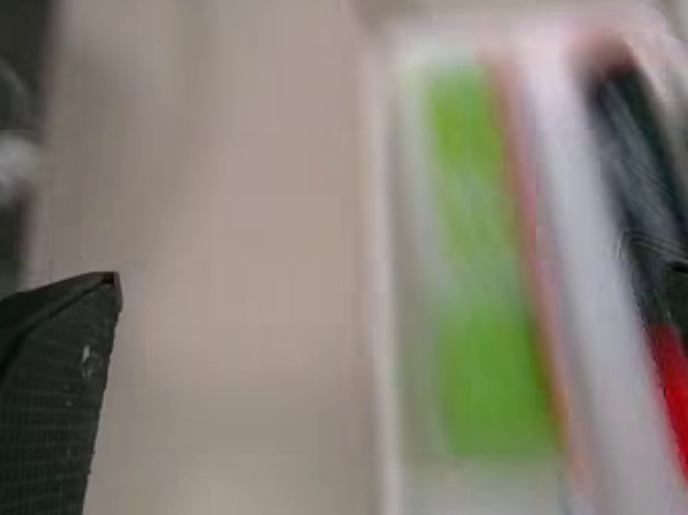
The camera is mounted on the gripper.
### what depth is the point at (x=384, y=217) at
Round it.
Approx. 23 cm

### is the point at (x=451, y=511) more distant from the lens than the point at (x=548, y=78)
No

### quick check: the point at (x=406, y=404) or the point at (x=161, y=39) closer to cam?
The point at (x=406, y=404)

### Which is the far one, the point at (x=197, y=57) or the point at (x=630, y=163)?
The point at (x=197, y=57)

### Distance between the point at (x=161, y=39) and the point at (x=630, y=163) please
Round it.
Approx. 16 cm

